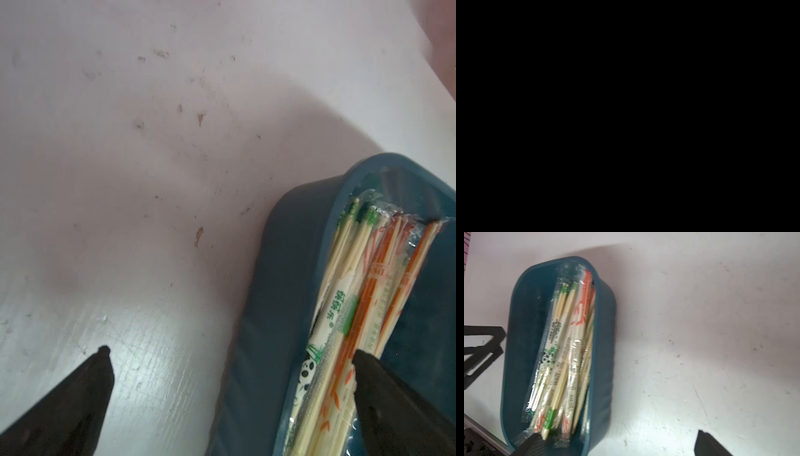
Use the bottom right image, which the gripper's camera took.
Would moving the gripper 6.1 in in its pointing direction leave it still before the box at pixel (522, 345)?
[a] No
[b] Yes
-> b
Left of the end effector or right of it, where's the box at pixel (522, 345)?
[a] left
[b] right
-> a
